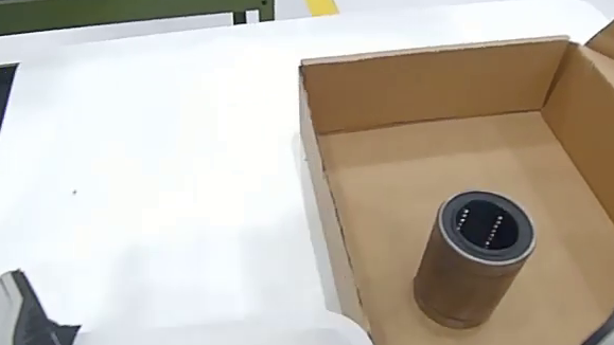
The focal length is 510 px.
How wide should I open the fingers to get around the dark cylindrical bearing @ (477, 276), in cm? Leave out the unit. 4.7
